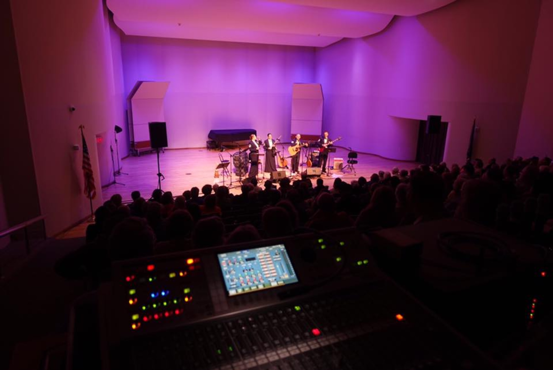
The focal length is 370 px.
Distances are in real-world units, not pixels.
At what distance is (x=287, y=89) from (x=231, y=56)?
10.2ft

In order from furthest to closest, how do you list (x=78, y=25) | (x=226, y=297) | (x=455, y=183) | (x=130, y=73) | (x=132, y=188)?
(x=130, y=73) > (x=132, y=188) > (x=78, y=25) > (x=455, y=183) > (x=226, y=297)

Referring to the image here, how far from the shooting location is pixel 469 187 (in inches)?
110

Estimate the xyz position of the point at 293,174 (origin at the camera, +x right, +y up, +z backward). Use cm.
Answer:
(58, 37, -1230)

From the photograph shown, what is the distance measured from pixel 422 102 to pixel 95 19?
31.6 feet

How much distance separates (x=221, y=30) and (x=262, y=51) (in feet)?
11.1

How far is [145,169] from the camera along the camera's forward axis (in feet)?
40.7

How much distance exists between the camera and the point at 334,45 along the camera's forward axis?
656 inches

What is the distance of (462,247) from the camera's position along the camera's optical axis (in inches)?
65.1

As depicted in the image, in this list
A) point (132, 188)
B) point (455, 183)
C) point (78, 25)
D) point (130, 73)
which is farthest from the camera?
point (130, 73)

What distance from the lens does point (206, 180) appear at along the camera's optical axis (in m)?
11.0

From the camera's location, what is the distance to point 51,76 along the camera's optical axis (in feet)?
20.9

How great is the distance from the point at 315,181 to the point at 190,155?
6.07m

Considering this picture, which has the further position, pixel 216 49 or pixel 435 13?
pixel 216 49

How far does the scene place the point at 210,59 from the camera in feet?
54.1

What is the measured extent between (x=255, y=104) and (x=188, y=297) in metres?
16.9

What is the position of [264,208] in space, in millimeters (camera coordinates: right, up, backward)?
(-170, -333, -5180)

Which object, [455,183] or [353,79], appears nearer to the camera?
[455,183]

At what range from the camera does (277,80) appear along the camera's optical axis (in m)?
17.8

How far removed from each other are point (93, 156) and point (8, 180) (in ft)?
8.14

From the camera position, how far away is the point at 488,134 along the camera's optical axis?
33.3 feet

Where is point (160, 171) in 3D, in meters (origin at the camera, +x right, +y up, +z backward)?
(-3.90, 0.47, -12.35)

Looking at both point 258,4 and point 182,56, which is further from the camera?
point 182,56
